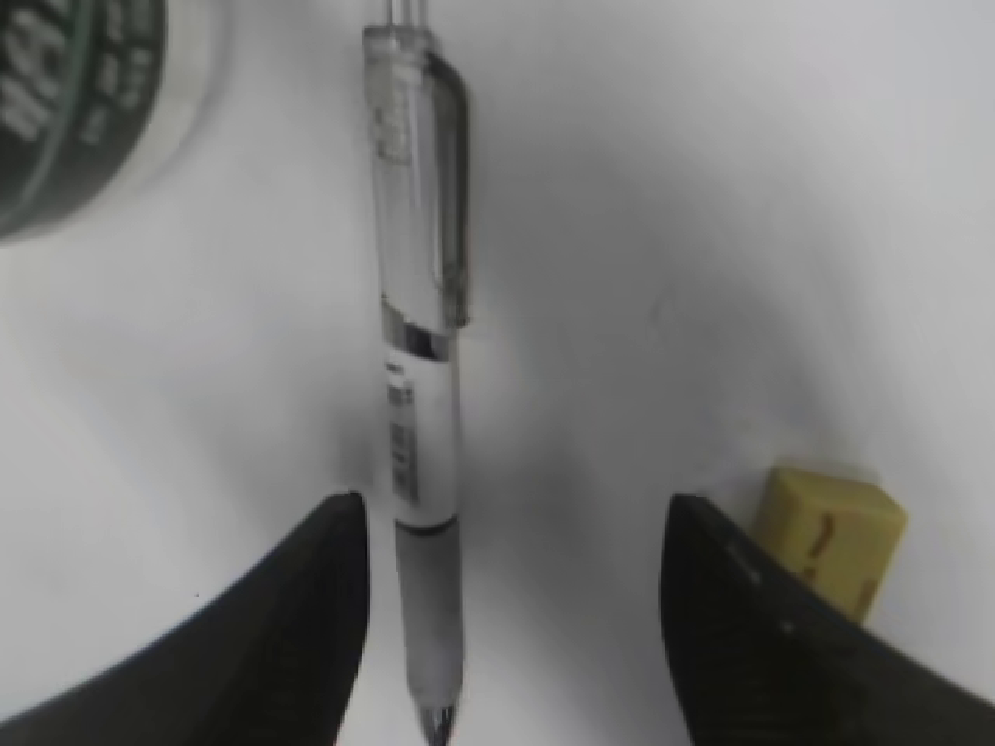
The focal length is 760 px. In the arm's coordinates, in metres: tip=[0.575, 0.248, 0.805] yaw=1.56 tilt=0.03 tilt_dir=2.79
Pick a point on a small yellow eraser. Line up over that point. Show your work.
Small yellow eraser: at (834, 529)
Going straight down, the gripper lands at: (508, 458)
Offset right in the image ~ 0.059 m
Offset up in the image ~ -0.009 m
Image right, in the arm's axes = (cos(yaw), sin(yaw)) = (cos(1.56), sin(1.56)) = (0.011, 1.000)
Image up, in the arm's axes = (-sin(yaw), cos(yaw)) = (-1.000, 0.011)
Move = offset right * image right + offset up * image up = 0.059 * (0.011, 1.000) + (-0.009) * (-1.000, 0.011) = (0.010, 0.059) m
Goal = tip + move = (0.575, 0.248) + (0.010, 0.059) = (0.585, 0.307) m
Distance to move = sqrt(0.010**2 + 0.059**2) = 0.060 m
Lined up to begin with (within 0.02 m)? 0.060 >= 0.02, so no
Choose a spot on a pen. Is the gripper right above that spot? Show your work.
Pen: at (415, 94)
Going straight down, the gripper lands at: (508, 458)
Offset right in the image ~ -0.017 m
Offset up in the image ~ 0.067 m
Image right, in the arm's axes = (cos(yaw), sin(yaw)) = (cos(1.56), sin(1.56)) = (0.011, 1.000)
Image up, in the arm's axes = (-sin(yaw), cos(yaw)) = (-1.000, 0.011)
Move = offset right * image right + offset up * image up = -0.017 * (0.011, 1.000) + 0.067 * (-1.000, 0.011) = (-0.067, -0.016) m
Goal = tip + move = (0.575, 0.248) + (-0.067, -0.016) = (0.508, 0.232) m
Distance to move = sqrt((-0.067)**2 + (-0.016)**2) = 0.069 m
Lined up (within 0.02 m)? 0.069 >= 0.02, so no
